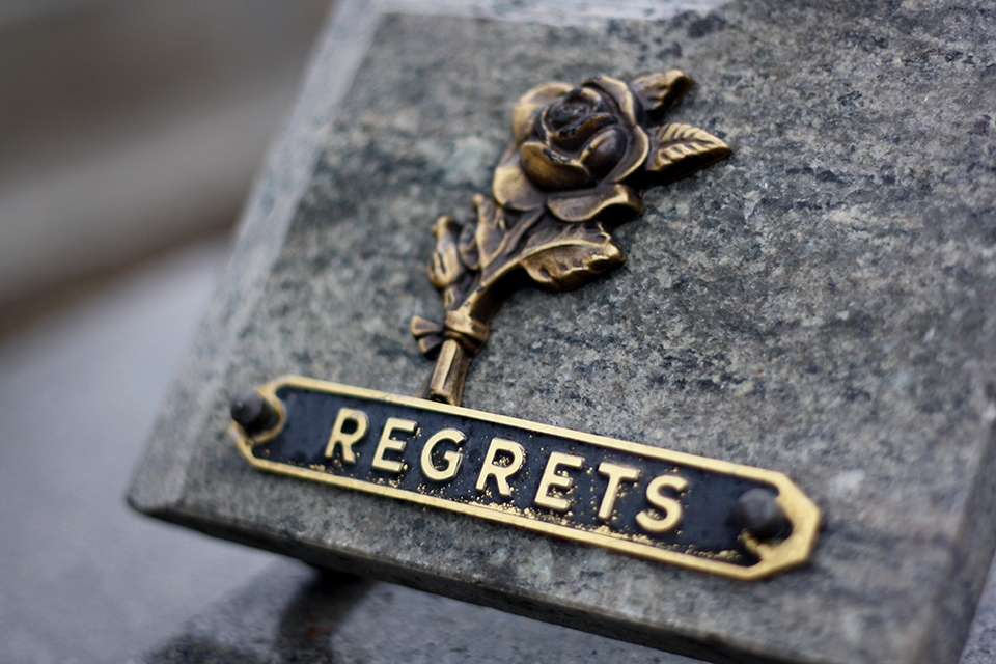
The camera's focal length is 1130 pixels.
The true width of the rose bloom is 3.0 centimeters.
Comparing the gold plaque border with the bronze rose ornament, the nearer to the camera is the gold plaque border.
The longest side of the bronze rose ornament is approximately 7.8 centimeters.
Physically, the gold plaque border is about 9.4 centimeters in length.
The rose bloom appears at a camera distance of 21.1 centimeters.
